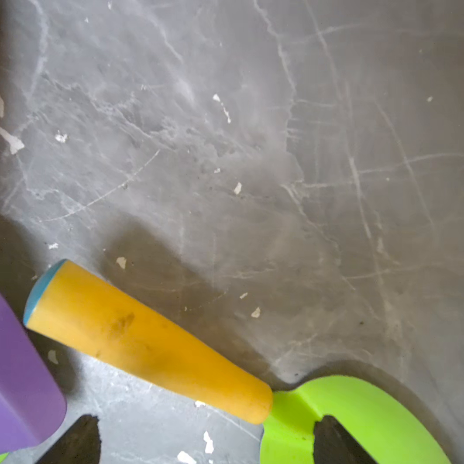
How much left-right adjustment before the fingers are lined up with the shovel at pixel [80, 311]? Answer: Left 42 mm.
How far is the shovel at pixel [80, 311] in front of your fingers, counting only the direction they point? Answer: 21 mm.
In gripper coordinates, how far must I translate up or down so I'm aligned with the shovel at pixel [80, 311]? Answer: Up 28 mm.
